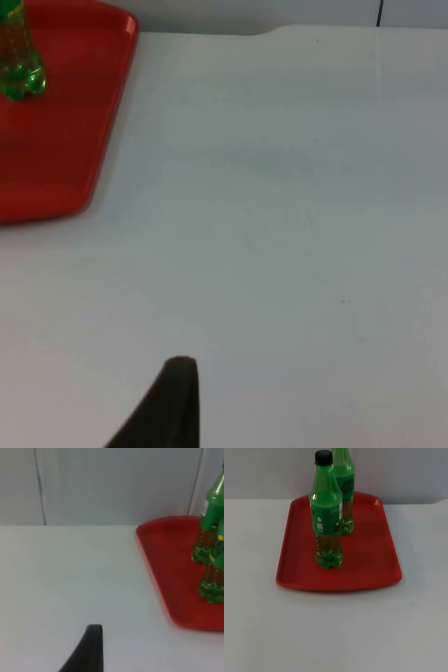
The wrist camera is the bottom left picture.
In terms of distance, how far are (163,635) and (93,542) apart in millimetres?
312

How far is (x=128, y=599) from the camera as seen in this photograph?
579 mm

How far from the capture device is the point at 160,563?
0.673 m

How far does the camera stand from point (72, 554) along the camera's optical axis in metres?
0.684

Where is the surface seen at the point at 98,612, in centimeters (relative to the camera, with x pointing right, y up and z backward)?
(-2.6, -10.1, -54.7)

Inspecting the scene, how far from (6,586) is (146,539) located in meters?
0.363

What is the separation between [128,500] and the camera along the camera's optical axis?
29.66 inches

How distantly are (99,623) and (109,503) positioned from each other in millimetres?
348

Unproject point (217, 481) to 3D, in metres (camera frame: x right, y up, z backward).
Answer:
(0.207, 0.155, -0.581)

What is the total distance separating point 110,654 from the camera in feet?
1.565

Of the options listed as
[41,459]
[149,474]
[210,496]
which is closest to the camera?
[210,496]

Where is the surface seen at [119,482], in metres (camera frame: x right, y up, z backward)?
(0.018, 0.193, -0.717)

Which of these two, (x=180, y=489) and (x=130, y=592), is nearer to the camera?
(x=130, y=592)

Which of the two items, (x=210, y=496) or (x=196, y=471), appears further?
(x=196, y=471)

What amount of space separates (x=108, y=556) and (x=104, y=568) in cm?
4.7

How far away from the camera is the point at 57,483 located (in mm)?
699

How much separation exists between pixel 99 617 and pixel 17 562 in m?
0.244

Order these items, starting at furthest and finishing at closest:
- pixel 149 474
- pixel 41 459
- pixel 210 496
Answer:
1. pixel 149 474
2. pixel 41 459
3. pixel 210 496

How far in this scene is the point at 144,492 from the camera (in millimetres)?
745

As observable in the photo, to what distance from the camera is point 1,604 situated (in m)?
0.546

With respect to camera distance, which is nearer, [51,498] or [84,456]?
[84,456]

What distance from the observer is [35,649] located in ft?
1.557
